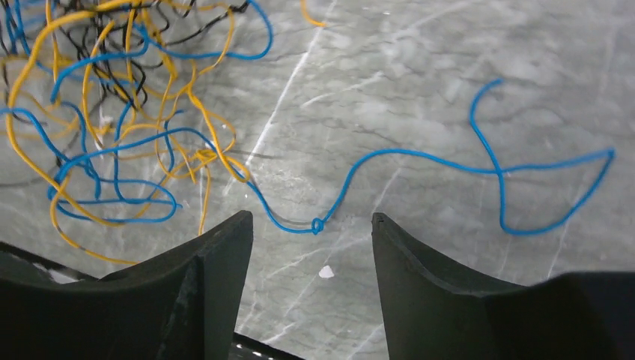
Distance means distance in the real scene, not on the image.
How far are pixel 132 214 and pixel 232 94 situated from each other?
121 mm

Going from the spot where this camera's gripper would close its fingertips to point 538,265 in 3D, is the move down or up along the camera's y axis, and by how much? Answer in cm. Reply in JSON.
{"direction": "down", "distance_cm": 2.7}

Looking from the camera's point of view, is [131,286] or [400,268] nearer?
[131,286]

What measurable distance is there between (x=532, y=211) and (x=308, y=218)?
120 mm

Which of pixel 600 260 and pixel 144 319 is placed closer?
pixel 144 319

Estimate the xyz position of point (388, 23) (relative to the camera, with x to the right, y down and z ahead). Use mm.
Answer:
(32, -76, 158)

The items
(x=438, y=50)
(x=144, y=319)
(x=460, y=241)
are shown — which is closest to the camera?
(x=144, y=319)

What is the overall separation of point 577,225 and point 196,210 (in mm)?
218

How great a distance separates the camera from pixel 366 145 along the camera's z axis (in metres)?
0.176

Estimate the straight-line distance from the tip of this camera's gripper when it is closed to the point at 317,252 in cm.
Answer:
5.8

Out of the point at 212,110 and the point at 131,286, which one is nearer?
the point at 131,286

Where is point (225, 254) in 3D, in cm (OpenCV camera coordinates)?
(-3.2, 2.5, 10.7)

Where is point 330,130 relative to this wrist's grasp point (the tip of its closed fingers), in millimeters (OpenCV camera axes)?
(10, -45, 30)

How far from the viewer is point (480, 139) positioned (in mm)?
158

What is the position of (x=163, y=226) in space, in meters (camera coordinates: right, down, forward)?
(-0.112, 0.034, 0.227)

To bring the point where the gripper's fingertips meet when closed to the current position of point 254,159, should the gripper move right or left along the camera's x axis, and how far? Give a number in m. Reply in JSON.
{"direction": "left", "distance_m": 0.035}

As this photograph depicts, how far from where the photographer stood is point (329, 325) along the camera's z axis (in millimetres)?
213

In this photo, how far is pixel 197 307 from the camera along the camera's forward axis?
0.084 m

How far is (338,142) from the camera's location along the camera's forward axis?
0.179 metres

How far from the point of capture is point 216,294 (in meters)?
0.099

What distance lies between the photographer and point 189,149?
0.205 meters

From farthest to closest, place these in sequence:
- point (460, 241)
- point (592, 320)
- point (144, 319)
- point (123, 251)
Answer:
1. point (123, 251)
2. point (460, 241)
3. point (144, 319)
4. point (592, 320)

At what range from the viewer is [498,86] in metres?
0.153

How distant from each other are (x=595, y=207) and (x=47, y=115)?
0.341 meters

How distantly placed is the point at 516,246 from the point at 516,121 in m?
0.065

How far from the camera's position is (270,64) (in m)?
0.178

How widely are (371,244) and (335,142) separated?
63mm
